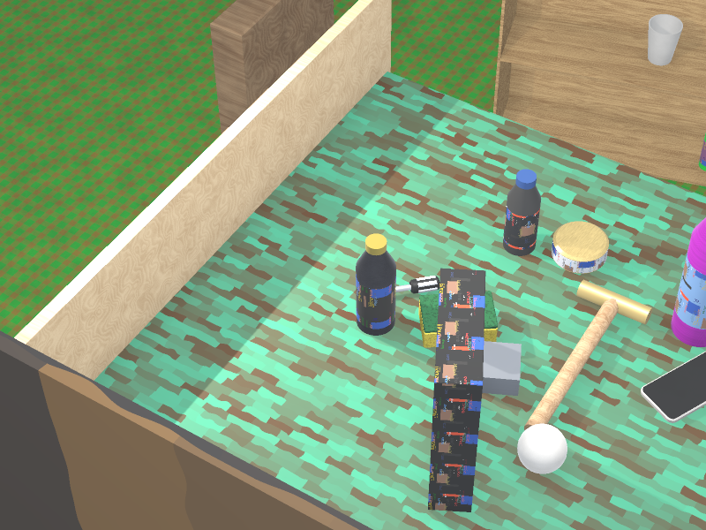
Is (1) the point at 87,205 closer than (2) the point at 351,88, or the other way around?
(2) the point at 351,88

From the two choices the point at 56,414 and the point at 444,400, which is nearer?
the point at 56,414

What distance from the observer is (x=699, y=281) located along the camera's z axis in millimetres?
1999

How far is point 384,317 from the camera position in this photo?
6.847 feet

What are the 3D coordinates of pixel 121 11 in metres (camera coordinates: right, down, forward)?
(-0.666, -0.729, 4.140)

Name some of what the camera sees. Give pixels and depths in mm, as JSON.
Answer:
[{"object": "box", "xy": [457, 389], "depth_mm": 1713}, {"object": "bottle", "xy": [521, 215], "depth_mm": 2153}]

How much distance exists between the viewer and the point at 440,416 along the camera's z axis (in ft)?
5.759

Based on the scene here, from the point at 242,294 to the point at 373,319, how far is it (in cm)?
21.7

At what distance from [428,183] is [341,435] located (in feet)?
1.703

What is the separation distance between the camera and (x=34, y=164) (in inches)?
145.87

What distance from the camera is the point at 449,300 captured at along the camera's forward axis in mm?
1795

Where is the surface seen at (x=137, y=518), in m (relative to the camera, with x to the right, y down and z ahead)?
(-0.239, 0.280, 1.597)

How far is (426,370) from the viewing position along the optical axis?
206.7 centimetres

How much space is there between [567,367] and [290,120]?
598 mm

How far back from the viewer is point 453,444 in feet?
5.893

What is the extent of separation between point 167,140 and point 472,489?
2.094 metres

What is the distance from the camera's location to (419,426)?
2.001 metres

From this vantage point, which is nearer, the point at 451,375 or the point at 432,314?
the point at 451,375
